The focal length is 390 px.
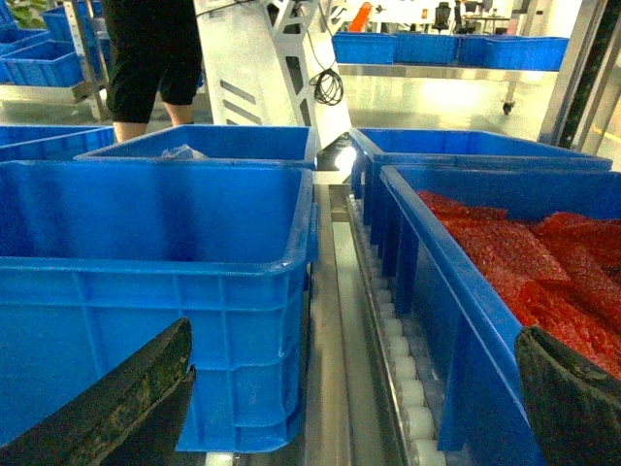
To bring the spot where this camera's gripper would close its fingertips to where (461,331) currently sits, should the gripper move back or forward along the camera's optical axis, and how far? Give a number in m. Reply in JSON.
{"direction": "forward", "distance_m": 0.153}

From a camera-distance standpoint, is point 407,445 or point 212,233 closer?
point 407,445

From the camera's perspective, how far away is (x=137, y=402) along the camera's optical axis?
0.07 m

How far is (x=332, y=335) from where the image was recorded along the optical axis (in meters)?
0.47

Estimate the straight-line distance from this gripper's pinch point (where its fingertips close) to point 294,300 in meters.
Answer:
0.17

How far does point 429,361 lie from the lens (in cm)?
36.9

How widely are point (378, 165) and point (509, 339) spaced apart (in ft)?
1.38

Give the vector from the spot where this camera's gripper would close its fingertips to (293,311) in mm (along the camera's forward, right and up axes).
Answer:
(176, -26, -27)

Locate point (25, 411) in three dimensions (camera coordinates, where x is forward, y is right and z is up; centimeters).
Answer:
(28.4, -21.3, -12.4)

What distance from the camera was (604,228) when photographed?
47.6cm

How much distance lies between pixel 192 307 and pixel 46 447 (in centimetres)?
19.0

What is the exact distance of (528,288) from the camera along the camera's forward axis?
1.173 feet

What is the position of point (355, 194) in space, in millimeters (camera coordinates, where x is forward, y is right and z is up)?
(901, 88, 108)

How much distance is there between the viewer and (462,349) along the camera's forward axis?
260mm

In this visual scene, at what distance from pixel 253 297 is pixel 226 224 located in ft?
1.11

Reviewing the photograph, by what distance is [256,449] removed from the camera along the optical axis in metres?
0.29

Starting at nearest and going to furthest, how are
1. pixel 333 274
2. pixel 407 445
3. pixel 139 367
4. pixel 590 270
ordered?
pixel 139 367 < pixel 407 445 < pixel 590 270 < pixel 333 274

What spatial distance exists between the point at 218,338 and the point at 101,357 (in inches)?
3.25

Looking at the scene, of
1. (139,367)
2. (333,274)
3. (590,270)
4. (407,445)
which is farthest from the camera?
(333,274)

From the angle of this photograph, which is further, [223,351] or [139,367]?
[223,351]

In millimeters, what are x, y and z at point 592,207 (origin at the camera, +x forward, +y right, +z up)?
(576, 408, 51)

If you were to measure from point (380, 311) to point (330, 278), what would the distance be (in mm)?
112

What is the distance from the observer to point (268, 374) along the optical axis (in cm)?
27.8

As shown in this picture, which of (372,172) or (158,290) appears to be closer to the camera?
(158,290)

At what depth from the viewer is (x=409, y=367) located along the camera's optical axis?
370 millimetres

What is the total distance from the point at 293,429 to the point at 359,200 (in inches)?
24.48

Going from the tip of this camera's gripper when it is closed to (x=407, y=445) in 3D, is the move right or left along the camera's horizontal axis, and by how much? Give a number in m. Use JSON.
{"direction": "right", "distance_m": 0.062}
